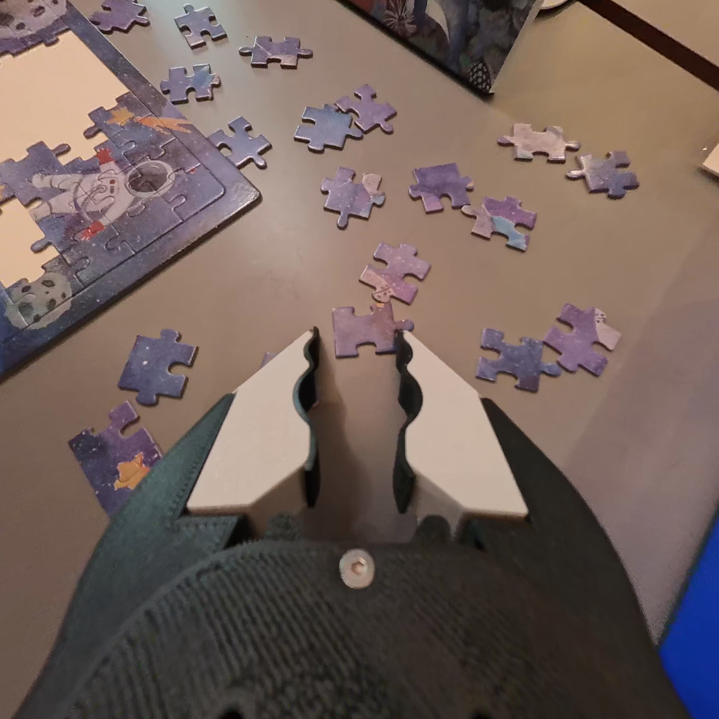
How far into the scene is the surface at x=527, y=98, counting from the camera in millimeters? Leave out the unit.
200
whats closer to the camera the surface at x=361, y=346 or the surface at x=90, y=66
surface at x=361, y=346
Looking at this photo, what's the depth of the surface at x=76, y=245 in millimeters? Leave out the unit.
169
How far away from the viewer does the surface at x=576, y=447 sit in millimeters? Leave out the unit.
142
Distance from the surface at x=679, y=220 to the surface at x=576, y=447 in millimeters? Leave out the unit.
151
